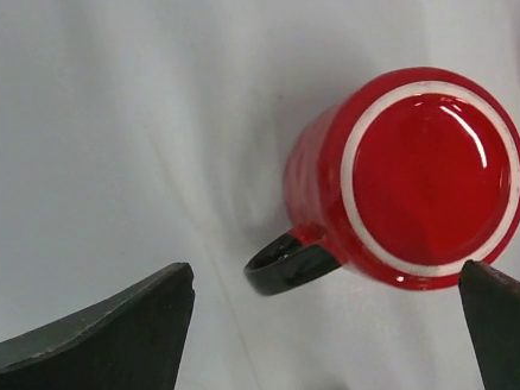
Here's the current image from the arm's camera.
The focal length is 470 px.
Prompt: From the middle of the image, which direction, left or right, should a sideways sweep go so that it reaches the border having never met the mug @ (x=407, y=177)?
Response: Left.

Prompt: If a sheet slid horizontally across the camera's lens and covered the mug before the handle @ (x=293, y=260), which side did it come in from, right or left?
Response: Right.

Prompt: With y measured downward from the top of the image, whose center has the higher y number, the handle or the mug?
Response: The handle.

